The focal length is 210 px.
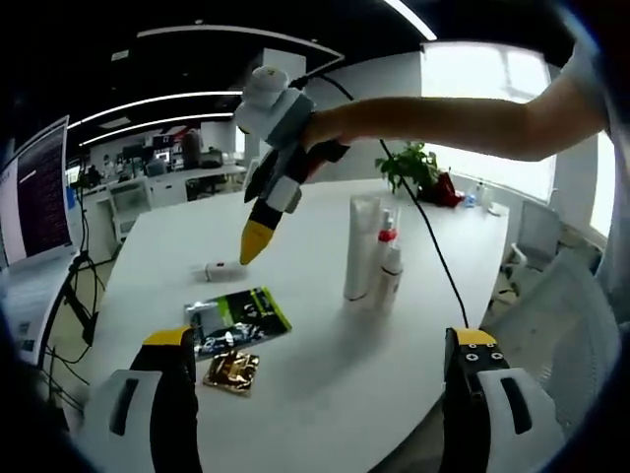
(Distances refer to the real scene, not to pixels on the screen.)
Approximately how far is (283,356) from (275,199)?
198 millimetres

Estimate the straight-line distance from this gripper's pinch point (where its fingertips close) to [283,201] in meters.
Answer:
0.112

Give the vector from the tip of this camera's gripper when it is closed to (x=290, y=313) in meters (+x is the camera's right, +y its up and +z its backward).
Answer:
(-0.044, -0.071, -0.192)

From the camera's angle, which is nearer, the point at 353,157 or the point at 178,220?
the point at 178,220

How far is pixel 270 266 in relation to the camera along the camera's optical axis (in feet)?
1.448

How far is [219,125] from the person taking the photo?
4593 millimetres

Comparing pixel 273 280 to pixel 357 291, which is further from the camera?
pixel 273 280

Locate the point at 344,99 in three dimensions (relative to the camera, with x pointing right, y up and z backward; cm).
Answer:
(38.2, 219.6, -279.2)

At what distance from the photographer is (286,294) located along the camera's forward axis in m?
0.359

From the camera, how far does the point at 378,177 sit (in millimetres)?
2773

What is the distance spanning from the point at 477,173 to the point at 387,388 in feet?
8.210

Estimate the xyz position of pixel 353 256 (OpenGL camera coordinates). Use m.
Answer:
(0.045, -0.026, -0.274)

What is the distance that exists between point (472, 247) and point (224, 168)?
2833 mm

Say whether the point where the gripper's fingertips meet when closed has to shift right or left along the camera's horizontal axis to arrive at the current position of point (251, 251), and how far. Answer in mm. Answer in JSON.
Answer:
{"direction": "left", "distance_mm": 65}

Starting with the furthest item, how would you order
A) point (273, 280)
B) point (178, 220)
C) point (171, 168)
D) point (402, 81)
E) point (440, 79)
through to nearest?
point (171, 168) > point (402, 81) > point (440, 79) > point (178, 220) > point (273, 280)

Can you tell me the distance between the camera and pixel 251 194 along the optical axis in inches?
12.46

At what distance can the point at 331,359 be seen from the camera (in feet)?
0.785

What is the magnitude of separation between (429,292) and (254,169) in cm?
181.6

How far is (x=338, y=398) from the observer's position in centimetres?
18.5

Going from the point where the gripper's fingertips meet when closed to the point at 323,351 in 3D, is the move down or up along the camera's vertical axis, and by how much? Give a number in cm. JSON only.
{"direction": "down", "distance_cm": 10.2}

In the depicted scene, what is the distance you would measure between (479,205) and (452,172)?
1.076m

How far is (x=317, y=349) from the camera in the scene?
25.4 cm

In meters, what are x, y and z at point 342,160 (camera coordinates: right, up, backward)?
(0.347, 1.213, -3.132)

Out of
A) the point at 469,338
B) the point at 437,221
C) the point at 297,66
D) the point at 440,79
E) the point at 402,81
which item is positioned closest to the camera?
the point at 469,338

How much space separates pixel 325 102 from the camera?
3.091 m

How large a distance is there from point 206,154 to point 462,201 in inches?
137.87

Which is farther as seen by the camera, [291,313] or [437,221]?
[437,221]
